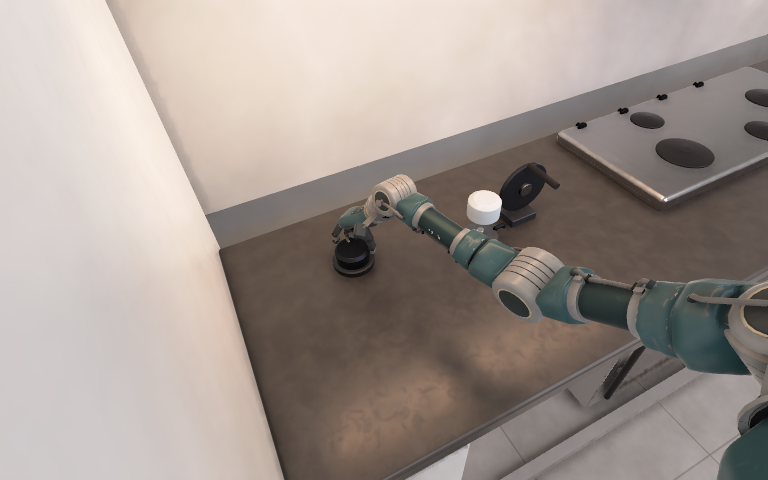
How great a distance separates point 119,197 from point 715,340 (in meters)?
0.585

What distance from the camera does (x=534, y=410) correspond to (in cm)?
167.5

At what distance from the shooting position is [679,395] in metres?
1.687

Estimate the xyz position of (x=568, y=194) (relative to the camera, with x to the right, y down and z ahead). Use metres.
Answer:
(0.520, -0.128, 1.203)

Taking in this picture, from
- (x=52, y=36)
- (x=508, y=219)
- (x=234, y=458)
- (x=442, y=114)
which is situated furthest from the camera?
(x=442, y=114)

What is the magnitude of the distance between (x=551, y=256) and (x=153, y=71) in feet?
2.945

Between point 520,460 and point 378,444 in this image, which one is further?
point 520,460

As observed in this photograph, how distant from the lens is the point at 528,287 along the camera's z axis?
654mm

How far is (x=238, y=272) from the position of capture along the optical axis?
1059 mm

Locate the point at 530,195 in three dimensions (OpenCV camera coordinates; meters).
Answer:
(0.379, -0.115, 1.104)

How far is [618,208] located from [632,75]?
81.6 cm

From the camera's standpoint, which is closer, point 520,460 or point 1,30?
point 1,30

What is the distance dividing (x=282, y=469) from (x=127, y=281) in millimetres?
561

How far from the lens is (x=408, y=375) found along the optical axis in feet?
2.760

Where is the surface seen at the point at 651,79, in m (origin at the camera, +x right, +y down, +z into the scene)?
(1.222, -0.733, 1.951)

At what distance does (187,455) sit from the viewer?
0.967 feet

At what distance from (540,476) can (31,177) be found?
1.720 metres

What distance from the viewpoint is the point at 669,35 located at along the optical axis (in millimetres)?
1603

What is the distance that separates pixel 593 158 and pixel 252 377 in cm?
110.1

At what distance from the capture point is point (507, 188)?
104.3 cm

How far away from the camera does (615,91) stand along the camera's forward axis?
6.203 feet

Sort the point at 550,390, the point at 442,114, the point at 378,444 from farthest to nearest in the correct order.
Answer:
the point at 442,114, the point at 550,390, the point at 378,444

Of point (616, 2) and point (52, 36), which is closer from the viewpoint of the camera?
point (52, 36)
